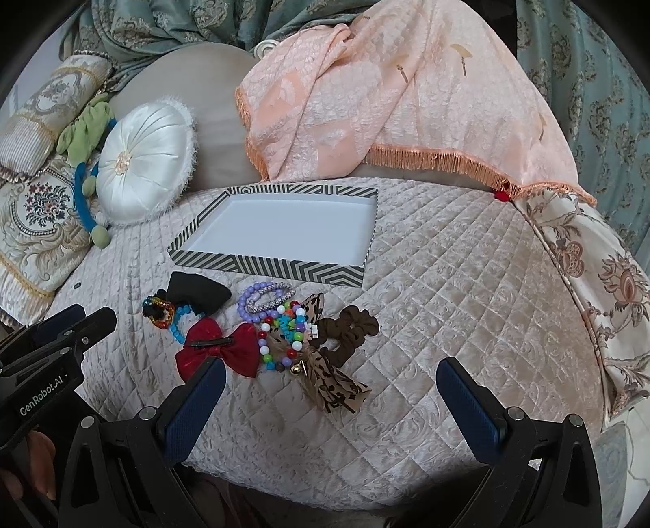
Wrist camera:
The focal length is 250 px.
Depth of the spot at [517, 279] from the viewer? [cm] 31.0cm.
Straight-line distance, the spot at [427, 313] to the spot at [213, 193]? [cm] 61.9cm.
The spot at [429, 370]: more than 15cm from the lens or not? Yep.
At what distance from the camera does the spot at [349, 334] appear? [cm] 24.3cm.
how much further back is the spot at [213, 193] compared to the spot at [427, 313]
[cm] 32.7cm.
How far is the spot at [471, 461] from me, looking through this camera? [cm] 16.9cm.
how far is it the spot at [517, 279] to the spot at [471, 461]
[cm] 27.9cm.
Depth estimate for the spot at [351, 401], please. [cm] 19.8cm.
